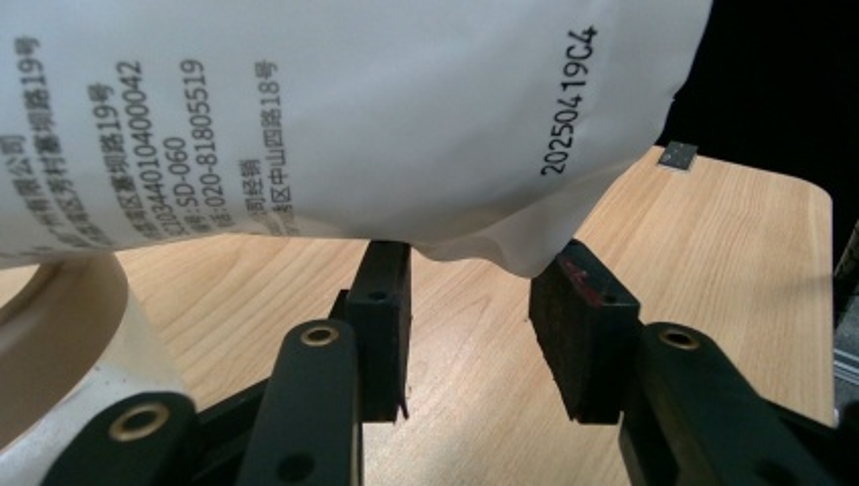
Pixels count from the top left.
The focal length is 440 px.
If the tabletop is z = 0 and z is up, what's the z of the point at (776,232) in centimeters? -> 0.0
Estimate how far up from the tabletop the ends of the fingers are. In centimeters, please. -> 7.3
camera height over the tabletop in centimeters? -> 14.7
